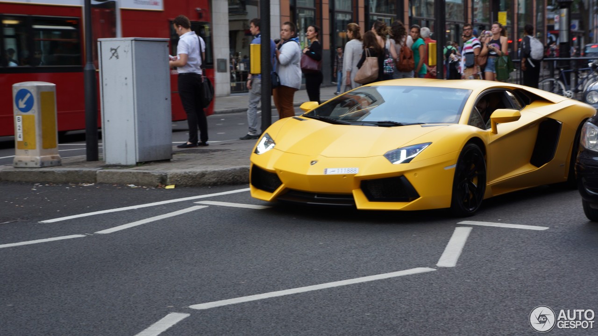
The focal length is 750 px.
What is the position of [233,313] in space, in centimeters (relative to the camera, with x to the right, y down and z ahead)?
(-34, 76, 394)

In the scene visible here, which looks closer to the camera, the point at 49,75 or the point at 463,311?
the point at 463,311

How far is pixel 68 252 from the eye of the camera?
5.39m

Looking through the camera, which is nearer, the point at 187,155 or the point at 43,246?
the point at 43,246

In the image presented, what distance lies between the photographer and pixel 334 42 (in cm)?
3684

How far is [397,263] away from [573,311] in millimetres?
1272

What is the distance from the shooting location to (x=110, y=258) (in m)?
5.19

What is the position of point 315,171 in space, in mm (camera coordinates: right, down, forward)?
(131, 32, 6113)

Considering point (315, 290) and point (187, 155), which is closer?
point (315, 290)

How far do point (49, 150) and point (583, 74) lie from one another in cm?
1564

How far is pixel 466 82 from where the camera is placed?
24.0 ft

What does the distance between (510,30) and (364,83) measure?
48.3 m

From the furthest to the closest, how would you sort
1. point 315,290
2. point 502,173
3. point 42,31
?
point 42,31, point 502,173, point 315,290

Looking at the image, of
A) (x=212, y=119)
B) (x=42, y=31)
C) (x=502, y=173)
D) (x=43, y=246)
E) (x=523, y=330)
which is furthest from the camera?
(x=212, y=119)

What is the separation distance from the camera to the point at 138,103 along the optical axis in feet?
28.7

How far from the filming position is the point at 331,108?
7.37 metres

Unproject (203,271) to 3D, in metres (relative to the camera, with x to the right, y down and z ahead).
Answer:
(-0.61, 0.66, 4.79)

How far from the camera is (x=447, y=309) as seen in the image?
3943 mm

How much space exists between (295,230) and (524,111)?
114 inches

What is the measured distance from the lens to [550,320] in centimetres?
377

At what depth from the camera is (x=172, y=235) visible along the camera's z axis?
589 centimetres

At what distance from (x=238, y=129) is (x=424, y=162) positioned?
34.0 feet

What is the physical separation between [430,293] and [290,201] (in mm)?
2321
